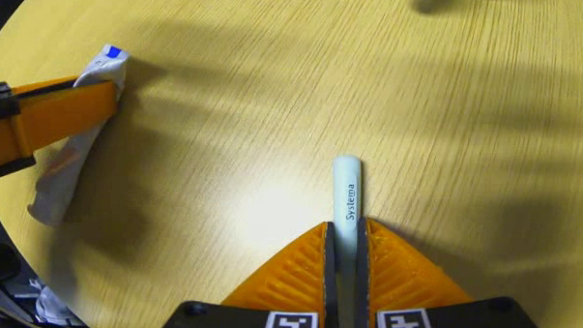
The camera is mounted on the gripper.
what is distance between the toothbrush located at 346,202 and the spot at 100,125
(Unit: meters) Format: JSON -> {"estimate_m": 0.174}
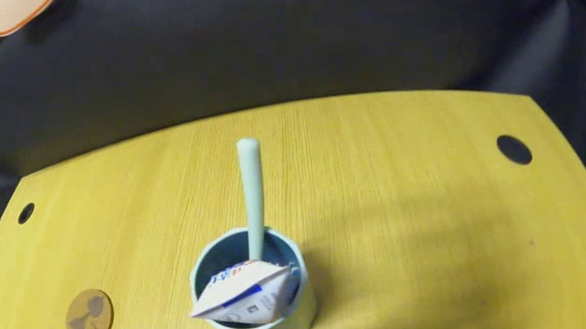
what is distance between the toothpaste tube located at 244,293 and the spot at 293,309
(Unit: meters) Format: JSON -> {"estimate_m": 0.033}
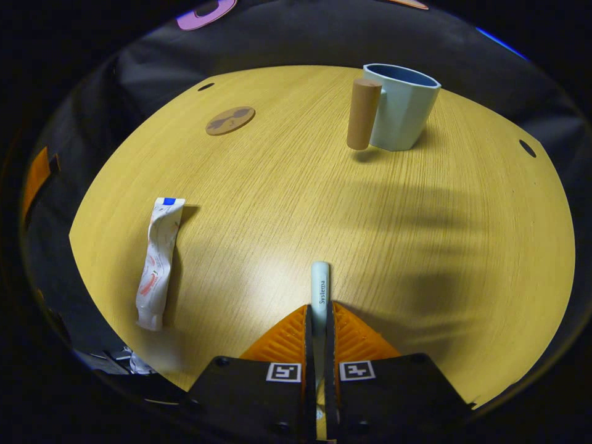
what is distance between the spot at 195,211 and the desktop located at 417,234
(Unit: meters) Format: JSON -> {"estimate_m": 0.221}
